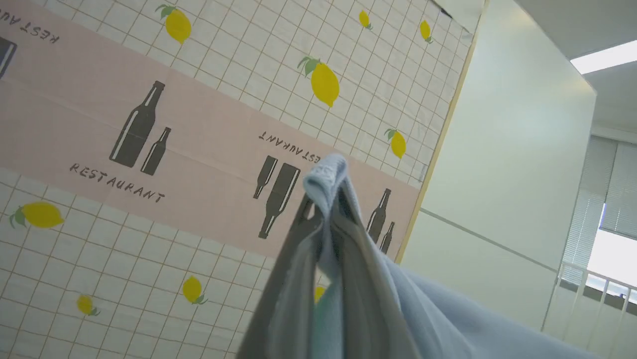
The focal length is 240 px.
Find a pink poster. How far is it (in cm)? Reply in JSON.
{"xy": [120, 132], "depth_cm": 48.9}
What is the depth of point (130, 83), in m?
0.49
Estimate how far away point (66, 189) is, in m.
0.46
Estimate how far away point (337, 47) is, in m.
0.64
